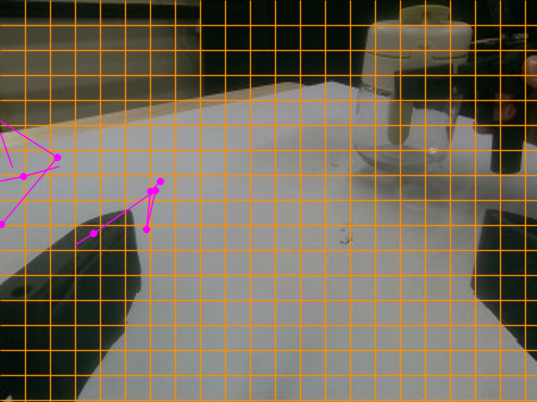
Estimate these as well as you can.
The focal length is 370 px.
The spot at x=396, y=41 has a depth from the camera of 27.4 cm.
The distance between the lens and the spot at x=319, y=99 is 59.7 cm.
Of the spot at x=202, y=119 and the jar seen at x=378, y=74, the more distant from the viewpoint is the spot at x=202, y=119.
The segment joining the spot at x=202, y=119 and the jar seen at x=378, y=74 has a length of 24.9 cm.
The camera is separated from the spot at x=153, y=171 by 33.8 cm.
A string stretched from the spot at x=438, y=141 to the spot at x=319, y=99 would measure 32.4 cm.
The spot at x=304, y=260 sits 24.7 cm from the camera.
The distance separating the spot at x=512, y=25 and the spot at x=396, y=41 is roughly 9.3 cm.
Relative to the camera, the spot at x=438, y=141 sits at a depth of 30.0 cm.
